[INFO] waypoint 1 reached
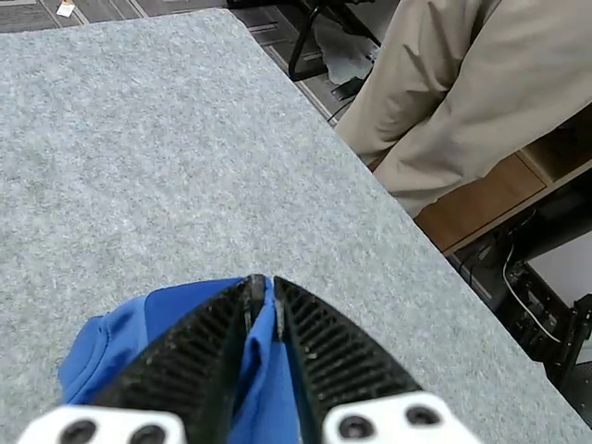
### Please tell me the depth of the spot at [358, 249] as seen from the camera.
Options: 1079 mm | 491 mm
491 mm

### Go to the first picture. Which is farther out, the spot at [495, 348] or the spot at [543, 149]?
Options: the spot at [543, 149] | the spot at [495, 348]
the spot at [543, 149]

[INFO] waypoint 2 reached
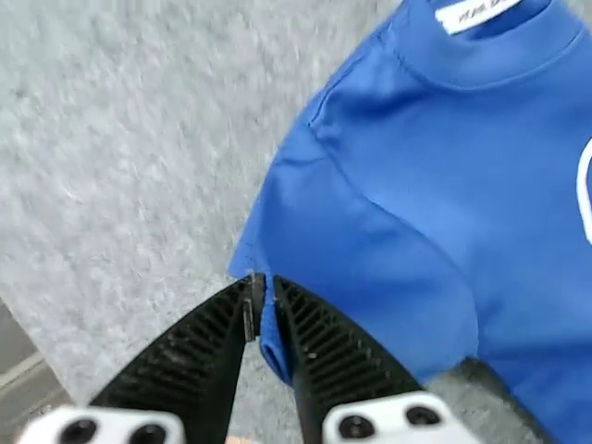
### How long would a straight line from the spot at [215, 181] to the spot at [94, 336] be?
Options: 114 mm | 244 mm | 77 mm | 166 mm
114 mm

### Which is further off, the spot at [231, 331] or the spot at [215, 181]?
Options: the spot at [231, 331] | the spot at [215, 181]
the spot at [215, 181]

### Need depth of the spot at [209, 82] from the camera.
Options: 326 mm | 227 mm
227 mm

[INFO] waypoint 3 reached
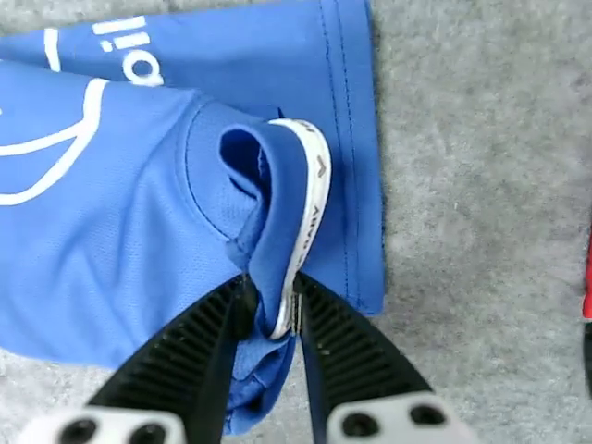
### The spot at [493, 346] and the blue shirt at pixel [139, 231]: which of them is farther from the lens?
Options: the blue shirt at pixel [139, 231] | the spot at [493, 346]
the spot at [493, 346]

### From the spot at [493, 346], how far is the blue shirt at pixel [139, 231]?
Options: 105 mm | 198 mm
198 mm

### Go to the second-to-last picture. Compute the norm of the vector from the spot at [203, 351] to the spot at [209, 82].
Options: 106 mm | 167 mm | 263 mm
167 mm

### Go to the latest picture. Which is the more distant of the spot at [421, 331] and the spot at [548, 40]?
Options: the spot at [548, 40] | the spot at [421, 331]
the spot at [421, 331]

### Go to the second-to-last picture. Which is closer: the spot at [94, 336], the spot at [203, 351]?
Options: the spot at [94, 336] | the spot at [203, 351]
the spot at [203, 351]

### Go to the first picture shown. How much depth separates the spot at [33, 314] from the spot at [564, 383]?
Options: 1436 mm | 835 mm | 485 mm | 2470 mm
835 mm

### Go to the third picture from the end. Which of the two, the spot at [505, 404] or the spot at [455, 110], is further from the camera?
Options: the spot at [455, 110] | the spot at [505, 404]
the spot at [455, 110]

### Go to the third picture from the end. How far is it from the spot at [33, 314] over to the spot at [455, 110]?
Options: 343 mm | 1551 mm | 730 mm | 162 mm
730 mm

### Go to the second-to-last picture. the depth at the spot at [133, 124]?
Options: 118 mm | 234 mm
234 mm

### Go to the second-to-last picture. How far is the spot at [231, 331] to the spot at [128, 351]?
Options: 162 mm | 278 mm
162 mm

